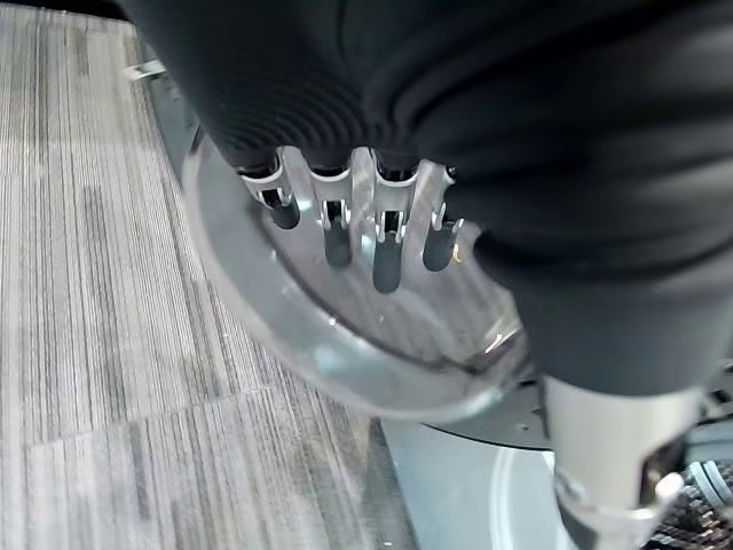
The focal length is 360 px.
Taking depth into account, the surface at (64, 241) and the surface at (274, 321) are 22.3 inches apart.
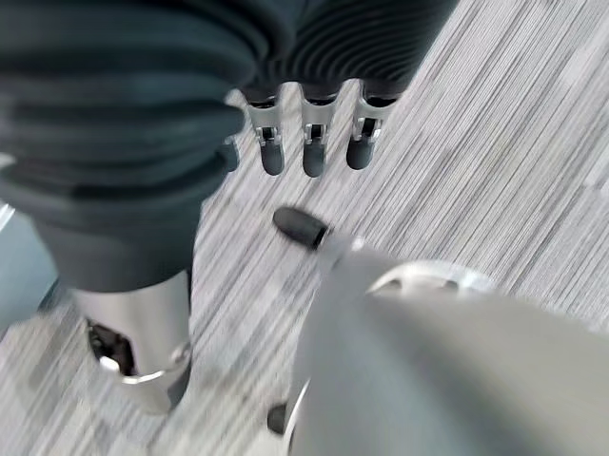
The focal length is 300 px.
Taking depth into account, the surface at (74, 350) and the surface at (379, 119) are 29.6 inches apart.
